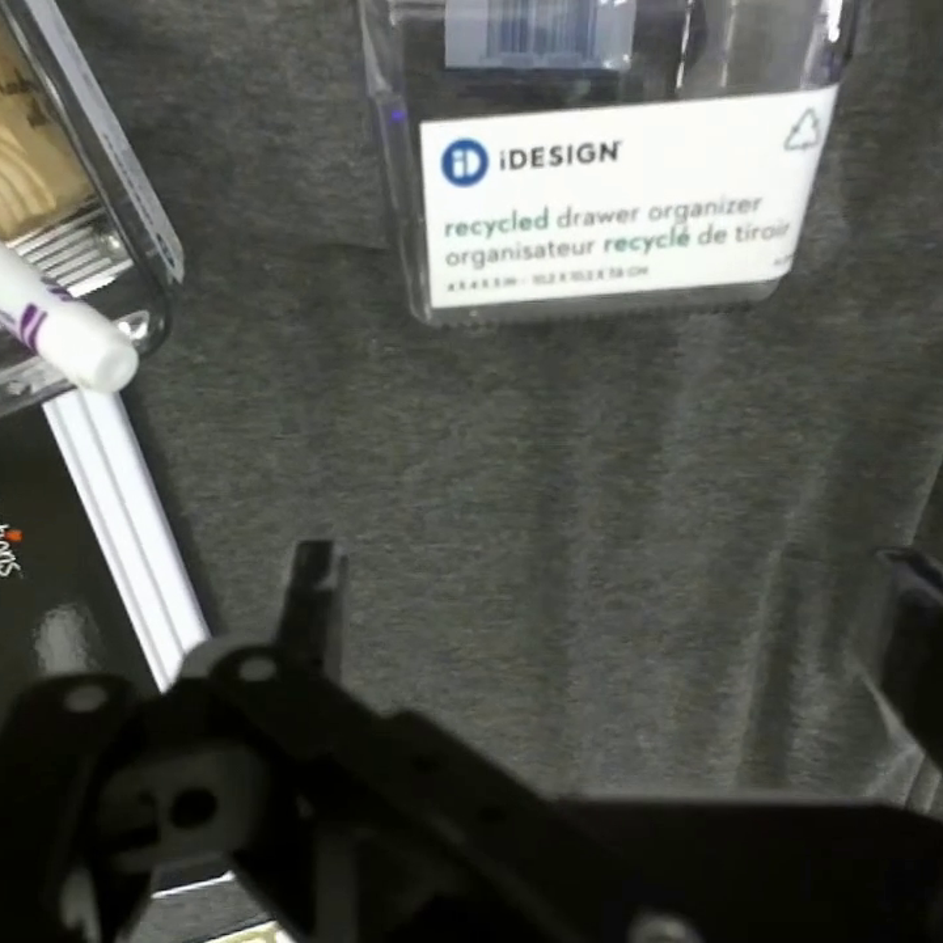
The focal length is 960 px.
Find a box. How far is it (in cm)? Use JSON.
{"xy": [616, 208], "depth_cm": 20.1}
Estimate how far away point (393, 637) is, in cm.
33.4
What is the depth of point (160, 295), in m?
0.238
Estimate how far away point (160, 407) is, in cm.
30.5
